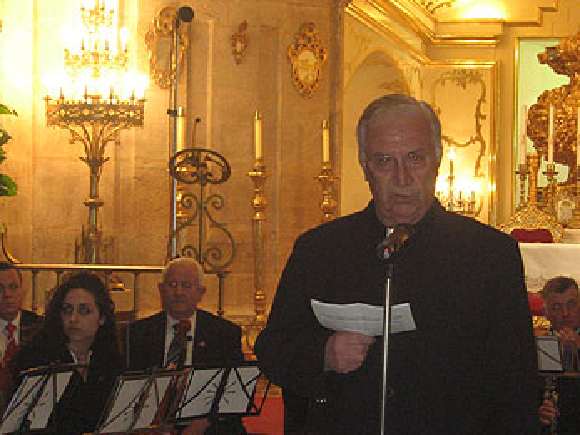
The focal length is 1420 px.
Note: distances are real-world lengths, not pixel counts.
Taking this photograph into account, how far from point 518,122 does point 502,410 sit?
45.9 ft

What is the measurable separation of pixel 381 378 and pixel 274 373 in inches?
12.0

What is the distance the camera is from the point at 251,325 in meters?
11.3

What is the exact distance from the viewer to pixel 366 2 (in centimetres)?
1445

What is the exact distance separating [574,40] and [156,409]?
10153mm

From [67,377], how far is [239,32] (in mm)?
7402

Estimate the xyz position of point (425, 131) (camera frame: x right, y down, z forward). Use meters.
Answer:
(0.29, -0.19, 3.06)

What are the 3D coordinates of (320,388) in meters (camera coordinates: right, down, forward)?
(0.06, 0.37, 3.02)

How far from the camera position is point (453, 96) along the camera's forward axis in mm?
17252

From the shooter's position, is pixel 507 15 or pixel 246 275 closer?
pixel 246 275

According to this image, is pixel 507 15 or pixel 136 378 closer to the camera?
pixel 136 378

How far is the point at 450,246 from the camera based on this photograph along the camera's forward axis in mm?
3090

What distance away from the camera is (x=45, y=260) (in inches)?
440

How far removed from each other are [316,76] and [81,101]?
102 inches

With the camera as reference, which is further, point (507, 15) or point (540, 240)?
point (507, 15)

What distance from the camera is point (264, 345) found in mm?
3148

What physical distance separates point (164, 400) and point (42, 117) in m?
6.14

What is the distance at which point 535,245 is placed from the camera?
972cm

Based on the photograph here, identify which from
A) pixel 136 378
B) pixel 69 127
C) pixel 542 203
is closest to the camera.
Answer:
pixel 136 378

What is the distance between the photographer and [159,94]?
1160 cm

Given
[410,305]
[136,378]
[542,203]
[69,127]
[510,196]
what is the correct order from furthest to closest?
[510,196] → [542,203] → [69,127] → [136,378] → [410,305]

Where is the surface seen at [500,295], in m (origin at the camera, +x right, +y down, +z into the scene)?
(0.46, 0.17, 3.08)

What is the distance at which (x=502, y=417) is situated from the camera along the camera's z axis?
3036mm
